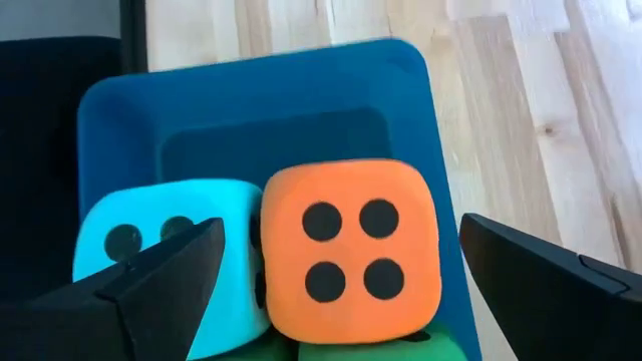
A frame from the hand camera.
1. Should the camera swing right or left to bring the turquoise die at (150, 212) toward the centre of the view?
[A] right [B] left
B
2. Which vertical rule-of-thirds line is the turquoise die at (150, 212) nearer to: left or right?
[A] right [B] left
B
